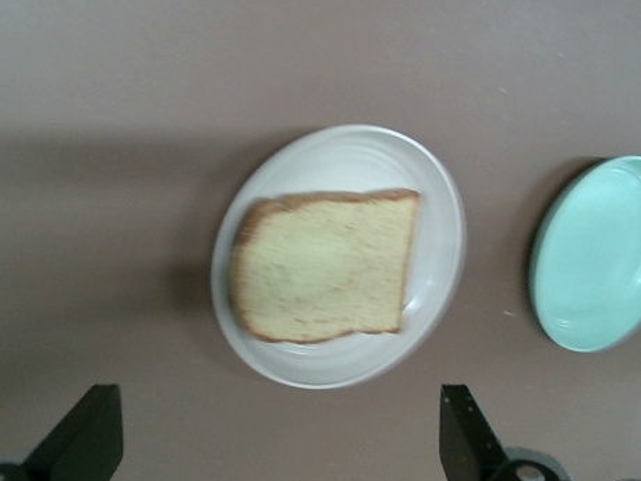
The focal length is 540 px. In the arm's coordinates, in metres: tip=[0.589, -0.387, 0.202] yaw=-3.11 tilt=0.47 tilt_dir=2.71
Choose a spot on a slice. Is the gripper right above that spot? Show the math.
Slice: at (319, 261)
Going straight down, the gripper lands at: (163, 205)
Offset right in the picture ~ 0.102 m
Offset up in the picture ~ -0.053 m
Picture right, in the arm's axes = (cos(yaw), sin(yaw)) = (cos(-3.11), sin(-3.11)) = (-1.000, -0.032)
Picture up, in the arm's axes = (-sin(yaw), cos(yaw)) = (0.032, -1.000)
Move = offset right * picture right + offset up * picture up = 0.102 * (-1.000, -0.032) + (-0.053) * (0.032, -1.000) = (-0.104, 0.050) m
Target = tip + move = (0.589, -0.387) + (-0.104, 0.050) = (0.485, -0.337) m
Length of the move = sqrt((-0.104)**2 + 0.050**2) = 0.115 m
Lined up (within 0.02 m)? 0.115 >= 0.02, so no
